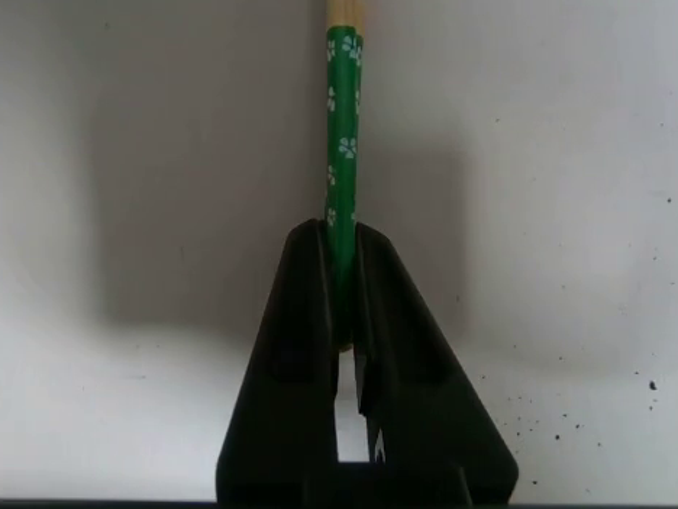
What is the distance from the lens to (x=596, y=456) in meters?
0.153

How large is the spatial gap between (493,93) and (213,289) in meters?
0.093

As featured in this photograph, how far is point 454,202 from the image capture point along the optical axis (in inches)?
5.29

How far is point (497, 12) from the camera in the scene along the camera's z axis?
0.417 ft

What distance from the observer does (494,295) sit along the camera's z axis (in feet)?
0.461

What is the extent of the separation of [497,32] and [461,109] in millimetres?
22

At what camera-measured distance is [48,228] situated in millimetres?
123

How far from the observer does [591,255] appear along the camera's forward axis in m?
0.141

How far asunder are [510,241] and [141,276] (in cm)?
10.4

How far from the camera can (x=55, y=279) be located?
12.5cm

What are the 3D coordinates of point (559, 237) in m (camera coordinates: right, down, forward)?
(0.062, -0.005, 0.139)

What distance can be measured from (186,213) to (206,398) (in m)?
0.054

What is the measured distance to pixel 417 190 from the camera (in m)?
0.133

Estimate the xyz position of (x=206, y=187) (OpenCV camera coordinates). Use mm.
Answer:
(-36, -18, 125)

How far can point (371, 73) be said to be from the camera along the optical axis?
126mm

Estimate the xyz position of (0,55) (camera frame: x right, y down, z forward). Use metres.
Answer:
(-0.086, -0.050, 0.113)

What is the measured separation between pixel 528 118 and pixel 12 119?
0.137 m
